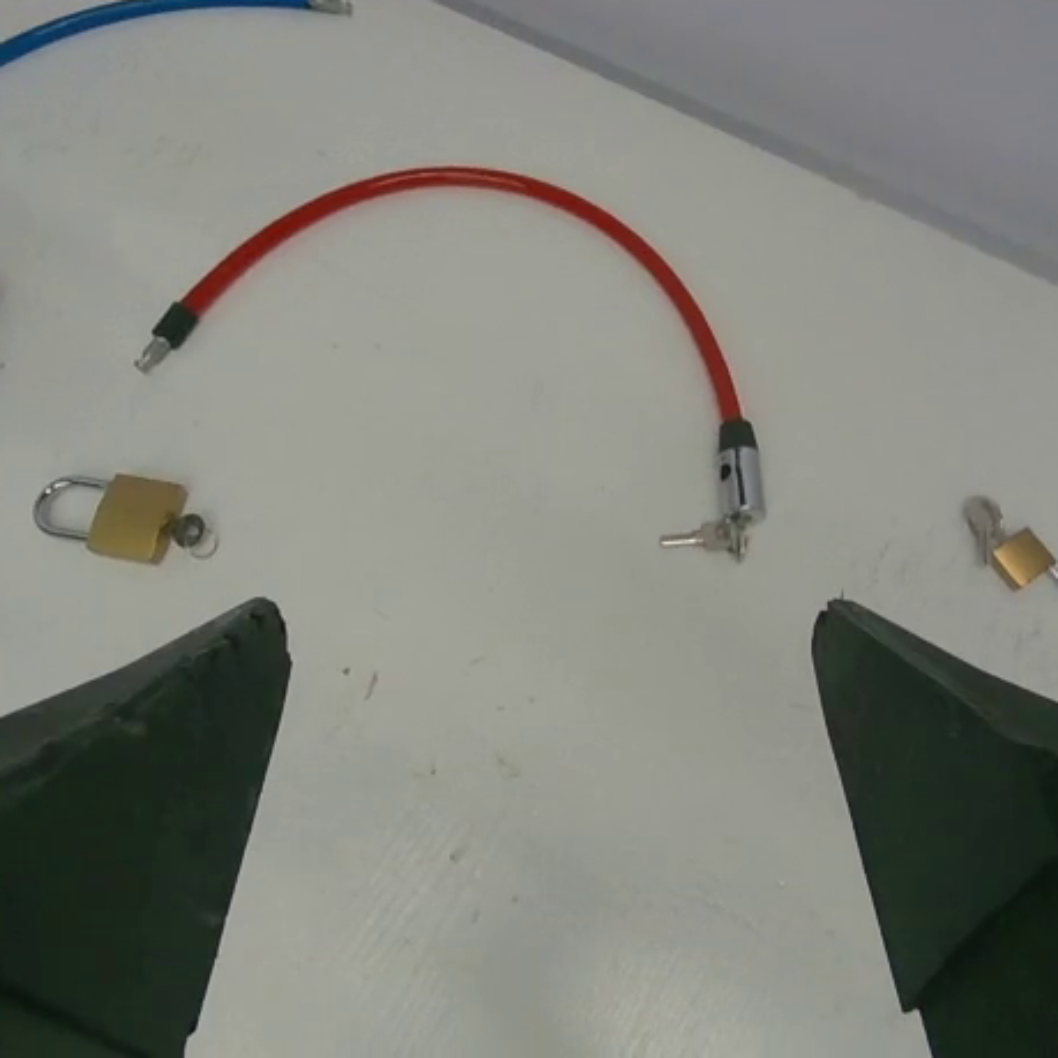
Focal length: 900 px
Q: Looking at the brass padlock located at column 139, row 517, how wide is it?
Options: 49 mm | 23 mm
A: 49 mm
